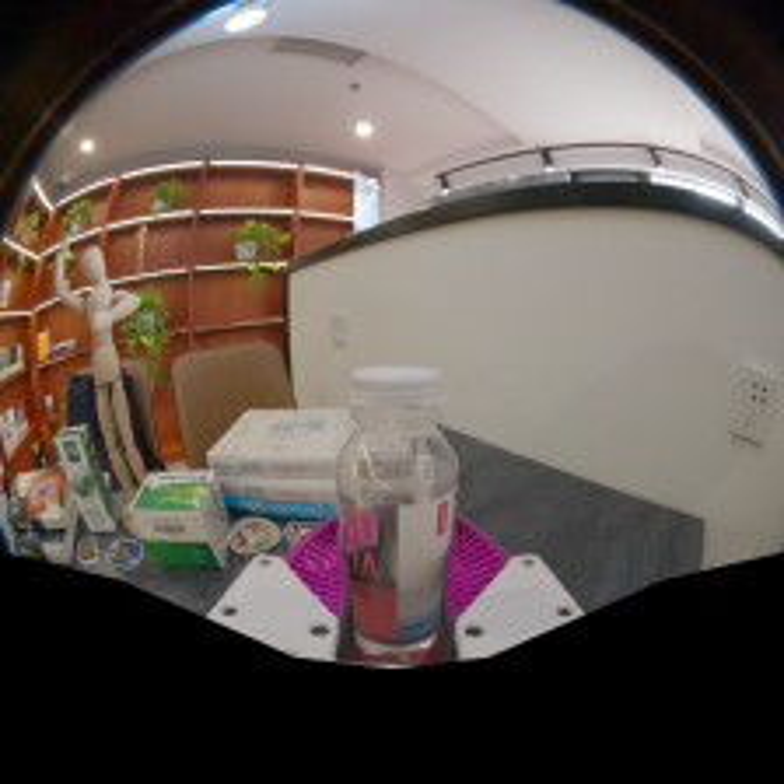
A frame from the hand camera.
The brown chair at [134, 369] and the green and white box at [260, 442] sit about 0.766 m from each other.
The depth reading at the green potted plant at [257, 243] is 1.843 m.
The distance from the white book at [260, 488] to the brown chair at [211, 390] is 0.665 m.
